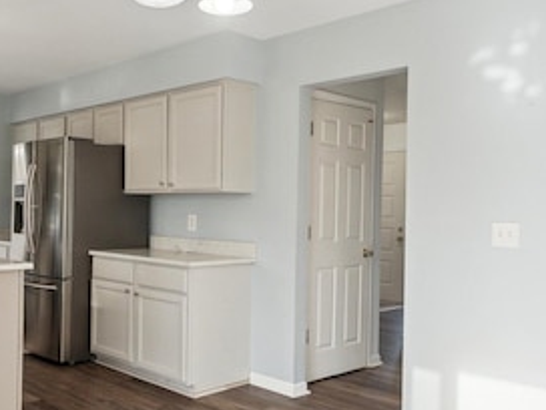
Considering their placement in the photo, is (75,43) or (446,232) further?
(75,43)

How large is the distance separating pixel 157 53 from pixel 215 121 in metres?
0.90

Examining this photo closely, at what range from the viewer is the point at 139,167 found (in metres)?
4.70

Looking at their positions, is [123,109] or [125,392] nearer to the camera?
[125,392]

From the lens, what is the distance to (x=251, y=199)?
4.36 metres

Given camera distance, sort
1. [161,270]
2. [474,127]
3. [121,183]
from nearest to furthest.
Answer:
[474,127] → [161,270] → [121,183]

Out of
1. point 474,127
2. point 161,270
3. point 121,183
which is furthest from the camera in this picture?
point 121,183

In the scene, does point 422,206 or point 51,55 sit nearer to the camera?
point 422,206

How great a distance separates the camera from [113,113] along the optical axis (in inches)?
196

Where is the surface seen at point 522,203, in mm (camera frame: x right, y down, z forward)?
(1229, -6, 3248)

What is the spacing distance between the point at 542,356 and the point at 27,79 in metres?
4.74

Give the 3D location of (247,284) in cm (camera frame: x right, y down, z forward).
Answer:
(-20, 57, 433)

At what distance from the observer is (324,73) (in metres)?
4.00

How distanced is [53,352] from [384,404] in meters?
2.47

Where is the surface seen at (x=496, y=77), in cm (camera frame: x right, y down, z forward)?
(114, -66, 333)

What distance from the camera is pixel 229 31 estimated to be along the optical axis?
413 centimetres

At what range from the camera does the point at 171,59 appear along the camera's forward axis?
14.8 ft

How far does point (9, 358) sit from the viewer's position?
3.16m

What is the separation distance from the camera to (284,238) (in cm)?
416

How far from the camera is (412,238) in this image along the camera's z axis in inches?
143

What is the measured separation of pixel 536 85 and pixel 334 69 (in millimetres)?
1209

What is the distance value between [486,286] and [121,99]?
3.12 m

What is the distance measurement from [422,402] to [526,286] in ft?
2.89
